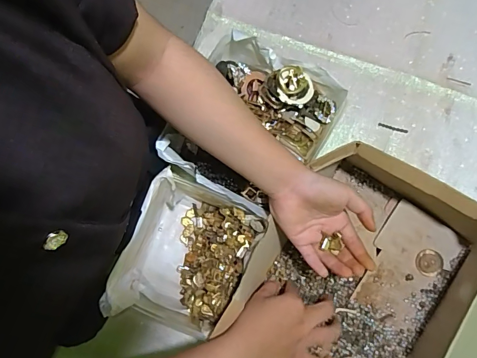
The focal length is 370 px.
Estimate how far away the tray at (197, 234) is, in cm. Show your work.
Edges: (172, 168), (105, 317)
Real size ≈ 21.3 cm
Apparent size = √((172 - 105)² + (317 - 168)²) = 163 px
Distance from the camera = focal length · real size / apparent size = 370 · 21.3 / 163 = 48.3 cm
